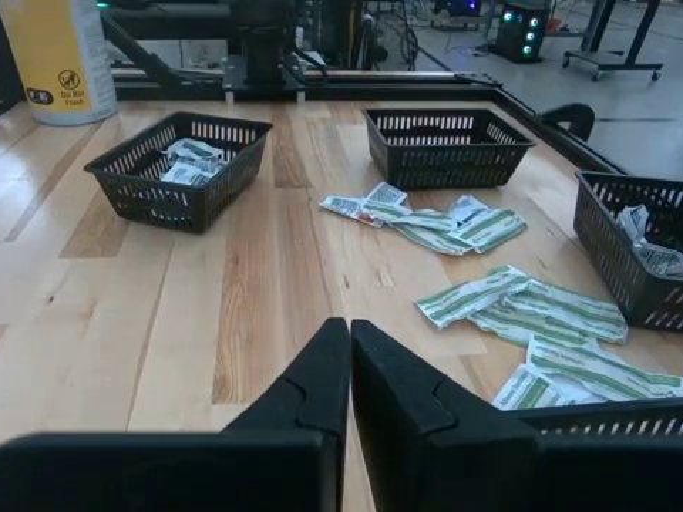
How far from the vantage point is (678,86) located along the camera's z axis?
12.278ft

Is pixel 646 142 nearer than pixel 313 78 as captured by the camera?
No

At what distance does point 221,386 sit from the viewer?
25.8cm

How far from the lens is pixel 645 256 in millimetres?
335

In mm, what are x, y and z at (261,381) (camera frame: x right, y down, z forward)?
(-48, 74, 264)

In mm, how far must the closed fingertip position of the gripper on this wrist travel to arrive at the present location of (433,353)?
200

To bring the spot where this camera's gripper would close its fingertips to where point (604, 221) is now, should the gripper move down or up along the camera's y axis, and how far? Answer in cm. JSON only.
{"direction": "up", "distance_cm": 4.6}

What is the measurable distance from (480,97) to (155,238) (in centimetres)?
58.4

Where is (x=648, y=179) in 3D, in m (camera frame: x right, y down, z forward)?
(0.266, -0.066, 0.415)

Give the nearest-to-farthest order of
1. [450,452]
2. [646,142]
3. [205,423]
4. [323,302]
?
[450,452] → [205,423] → [323,302] → [646,142]

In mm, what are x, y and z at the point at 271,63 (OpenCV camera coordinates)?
(-106, -287, 673)

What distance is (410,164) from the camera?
0.472 m

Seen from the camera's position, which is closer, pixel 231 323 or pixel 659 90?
pixel 231 323

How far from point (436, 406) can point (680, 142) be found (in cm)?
337.0

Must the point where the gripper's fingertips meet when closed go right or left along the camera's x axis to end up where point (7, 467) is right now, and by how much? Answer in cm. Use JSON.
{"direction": "left", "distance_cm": 2.8}

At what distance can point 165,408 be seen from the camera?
0.788ft

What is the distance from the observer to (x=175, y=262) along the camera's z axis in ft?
1.179

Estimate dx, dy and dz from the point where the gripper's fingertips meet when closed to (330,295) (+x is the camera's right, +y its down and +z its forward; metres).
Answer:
(-0.012, 0.010, 0.233)

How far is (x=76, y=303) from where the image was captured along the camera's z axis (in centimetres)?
30.8

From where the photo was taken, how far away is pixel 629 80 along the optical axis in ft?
12.505

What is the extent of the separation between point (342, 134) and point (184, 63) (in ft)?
1.992

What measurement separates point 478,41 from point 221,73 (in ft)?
13.839

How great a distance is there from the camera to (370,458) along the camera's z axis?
84 mm

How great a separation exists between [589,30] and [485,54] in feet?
2.563

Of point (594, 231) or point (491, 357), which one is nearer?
point (491, 357)

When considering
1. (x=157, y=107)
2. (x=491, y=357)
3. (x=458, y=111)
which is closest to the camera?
(x=491, y=357)

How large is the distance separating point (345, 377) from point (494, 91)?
770 millimetres
